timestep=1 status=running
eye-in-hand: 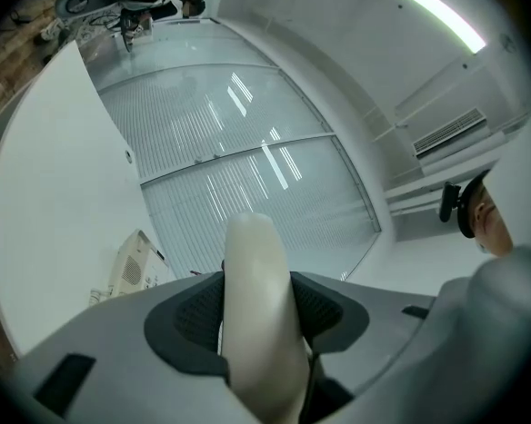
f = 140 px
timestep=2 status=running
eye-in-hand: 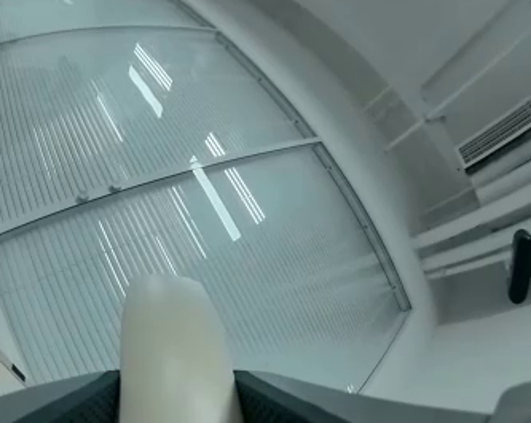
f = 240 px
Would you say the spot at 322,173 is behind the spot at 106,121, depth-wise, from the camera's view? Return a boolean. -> true
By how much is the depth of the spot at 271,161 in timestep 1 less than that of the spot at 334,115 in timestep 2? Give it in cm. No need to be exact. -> 96 centimeters
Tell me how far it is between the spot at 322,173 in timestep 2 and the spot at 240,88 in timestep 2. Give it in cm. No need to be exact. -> 66 centimeters
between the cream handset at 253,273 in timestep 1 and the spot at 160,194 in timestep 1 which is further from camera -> the spot at 160,194 in timestep 1
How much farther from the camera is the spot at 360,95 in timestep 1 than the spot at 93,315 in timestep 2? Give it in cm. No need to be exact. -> 102 centimeters
